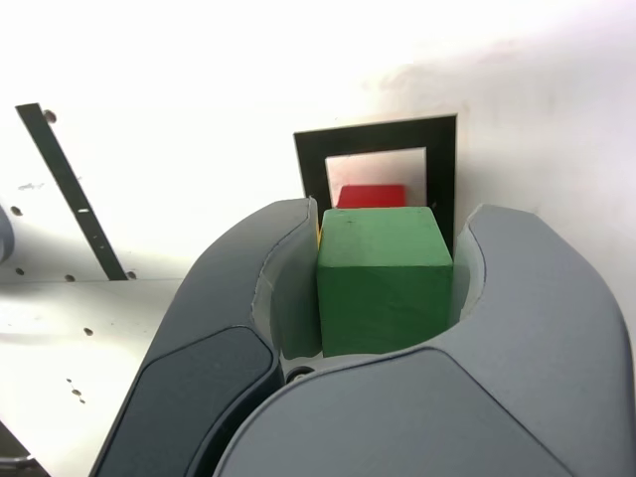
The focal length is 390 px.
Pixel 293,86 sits 22.8cm from the camera.
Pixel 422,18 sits 20.0cm from the camera.
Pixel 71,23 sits 22.9cm from the camera.
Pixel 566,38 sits 19.4cm from the camera.
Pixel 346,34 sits 20.9cm from the camera.
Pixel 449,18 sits 19.8cm from the camera.
